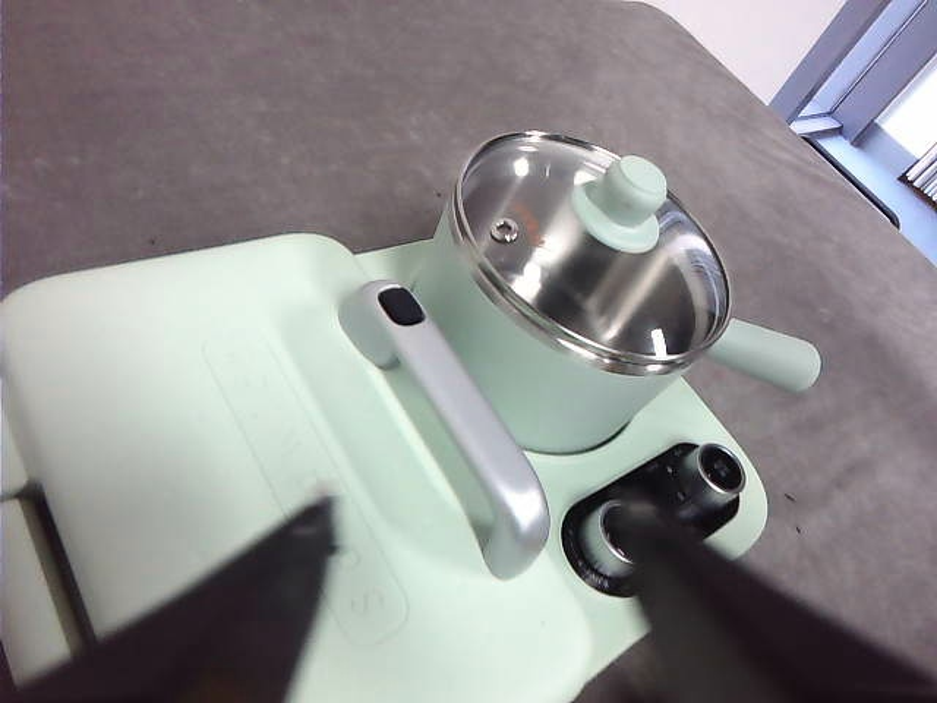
Is the lid located at <595, 242> within a radius of 0.3 metres around the gripper fingertips? Write 1 for yes and 0 for no. 1
Does the TCP fall short of the flat cover located at <176, 396> after 0.079 metres along its heading? Write 1 for yes and 0 for no. 1
left or right of the gripper, the flat cover located at <176, 396>? Left.
